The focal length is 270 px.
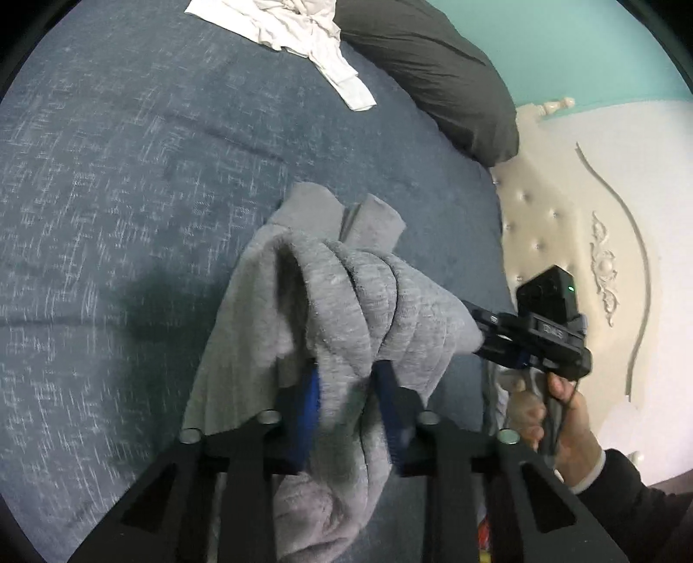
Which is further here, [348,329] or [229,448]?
[348,329]

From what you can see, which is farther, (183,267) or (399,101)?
(399,101)

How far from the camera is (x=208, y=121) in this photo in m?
0.166

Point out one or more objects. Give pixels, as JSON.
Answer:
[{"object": "blue bed", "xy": [130, 173]}]

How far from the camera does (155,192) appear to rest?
135mm

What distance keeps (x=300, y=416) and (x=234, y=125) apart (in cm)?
23.2

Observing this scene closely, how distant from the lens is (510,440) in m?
0.060

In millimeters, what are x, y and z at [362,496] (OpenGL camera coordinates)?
(9, -106, -109)

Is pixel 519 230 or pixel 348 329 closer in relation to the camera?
pixel 348 329

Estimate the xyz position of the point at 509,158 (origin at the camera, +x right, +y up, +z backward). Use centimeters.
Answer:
(54.5, 45.1, -67.9)

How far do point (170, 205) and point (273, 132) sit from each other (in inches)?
5.14

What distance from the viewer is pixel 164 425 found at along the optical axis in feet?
0.397

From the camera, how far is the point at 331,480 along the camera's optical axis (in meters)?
0.109

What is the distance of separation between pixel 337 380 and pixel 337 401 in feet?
0.033

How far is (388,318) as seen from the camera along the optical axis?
12.0 cm

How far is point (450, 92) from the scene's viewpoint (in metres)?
0.460

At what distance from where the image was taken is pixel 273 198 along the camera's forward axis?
0.694 ft

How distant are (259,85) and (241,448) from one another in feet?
1.015
